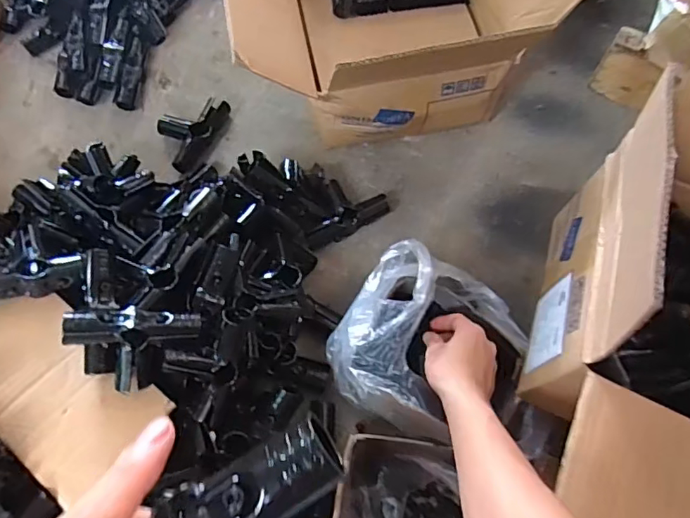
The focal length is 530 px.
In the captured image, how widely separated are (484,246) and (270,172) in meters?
0.339

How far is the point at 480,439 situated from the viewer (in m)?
0.463

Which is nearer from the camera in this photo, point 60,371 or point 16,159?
point 60,371

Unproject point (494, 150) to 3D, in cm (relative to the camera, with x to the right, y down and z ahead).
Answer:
(24.9, -18.0, 87.4)

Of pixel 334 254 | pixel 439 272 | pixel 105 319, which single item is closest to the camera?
pixel 105 319

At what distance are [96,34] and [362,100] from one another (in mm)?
474

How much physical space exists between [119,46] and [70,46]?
0.270 ft

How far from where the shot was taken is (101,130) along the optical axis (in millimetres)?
844

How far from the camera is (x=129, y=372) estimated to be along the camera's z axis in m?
0.540

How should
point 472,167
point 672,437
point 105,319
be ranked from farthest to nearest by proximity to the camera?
point 472,167
point 105,319
point 672,437

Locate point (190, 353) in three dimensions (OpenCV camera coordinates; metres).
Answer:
(-0.162, 0.099, 0.552)

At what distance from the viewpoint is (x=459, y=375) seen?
21.17 inches

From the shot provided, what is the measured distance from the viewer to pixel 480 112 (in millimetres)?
836

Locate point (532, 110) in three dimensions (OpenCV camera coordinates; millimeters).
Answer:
(322, -256, 906)

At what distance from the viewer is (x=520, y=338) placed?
65.2 cm

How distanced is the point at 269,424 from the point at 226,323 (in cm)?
14.6

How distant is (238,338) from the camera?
22.14 inches

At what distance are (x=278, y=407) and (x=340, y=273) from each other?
22.7 centimetres

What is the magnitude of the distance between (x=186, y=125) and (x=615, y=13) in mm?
831

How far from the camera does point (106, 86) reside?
85.7 cm

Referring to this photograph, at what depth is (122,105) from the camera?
86.1 cm

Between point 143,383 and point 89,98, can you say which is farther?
point 89,98
